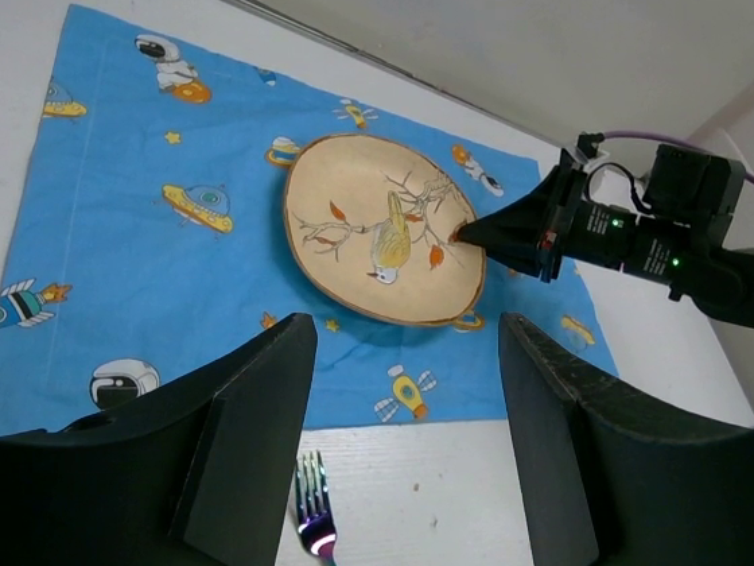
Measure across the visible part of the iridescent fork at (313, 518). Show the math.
Actual span ≈ 2.1 cm
Opposite edges: (299, 521), (332, 515)
Span in the image = √((332 - 299)² + (521 - 515)²) = 34 px
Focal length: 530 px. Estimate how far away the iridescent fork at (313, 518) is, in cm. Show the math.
Distance = focal length × actual span / span in the image = 530 × 2.1 / 34 = 32.7 cm
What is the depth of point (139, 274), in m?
0.342
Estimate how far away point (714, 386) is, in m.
0.699
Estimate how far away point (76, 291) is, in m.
0.314
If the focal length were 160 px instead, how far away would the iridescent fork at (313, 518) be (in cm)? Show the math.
Distance = focal length × actual span / span in the image = 160 × 2.1 / 34 = 9.9 cm
